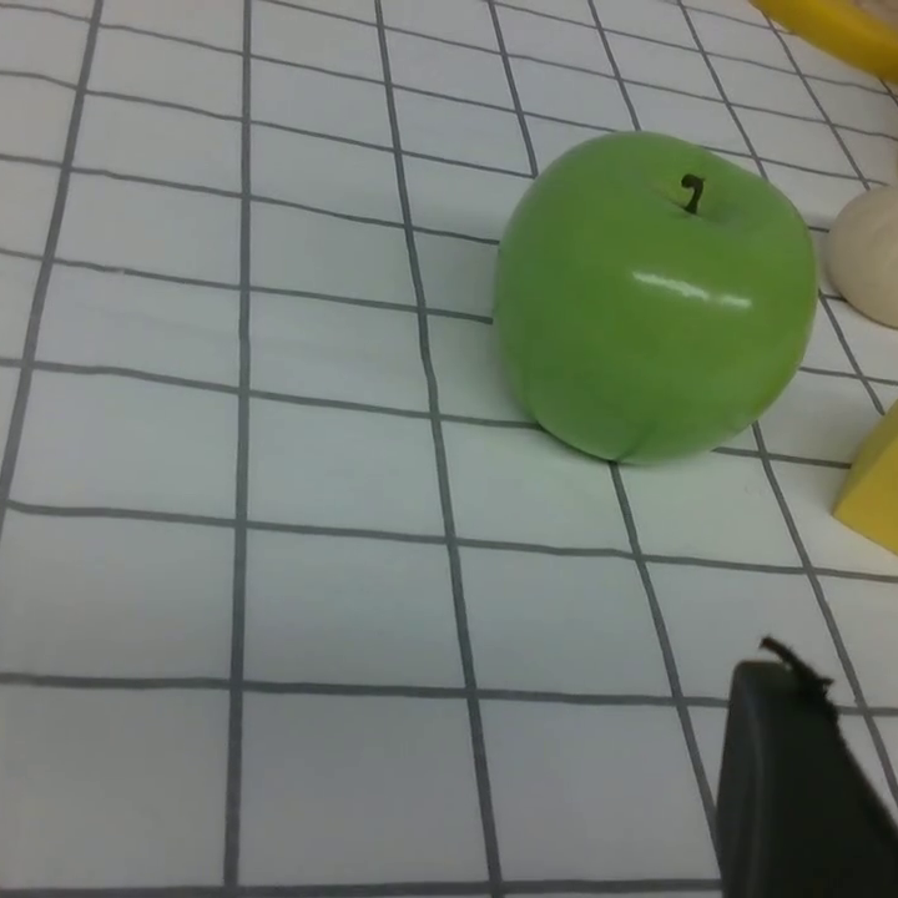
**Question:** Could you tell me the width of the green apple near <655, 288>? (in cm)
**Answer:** Close to 7.5 centimetres.

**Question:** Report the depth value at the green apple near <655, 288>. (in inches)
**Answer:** 9.7 inches from the camera.

